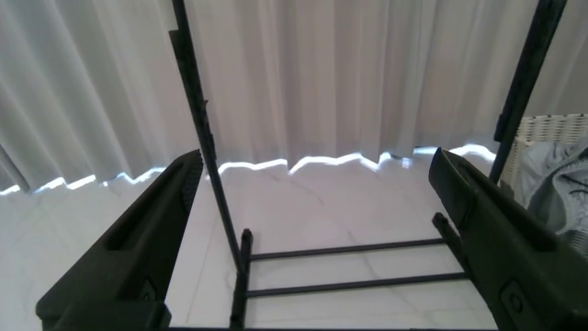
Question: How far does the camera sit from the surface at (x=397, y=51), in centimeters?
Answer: 125 cm

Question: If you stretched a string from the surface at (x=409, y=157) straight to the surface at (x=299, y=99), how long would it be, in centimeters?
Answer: 62 cm

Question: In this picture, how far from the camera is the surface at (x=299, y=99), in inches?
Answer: 54 in

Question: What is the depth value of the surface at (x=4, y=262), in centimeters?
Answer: 111 cm

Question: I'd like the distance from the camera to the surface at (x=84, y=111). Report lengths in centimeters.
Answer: 134 cm

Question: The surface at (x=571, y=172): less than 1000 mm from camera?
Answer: yep

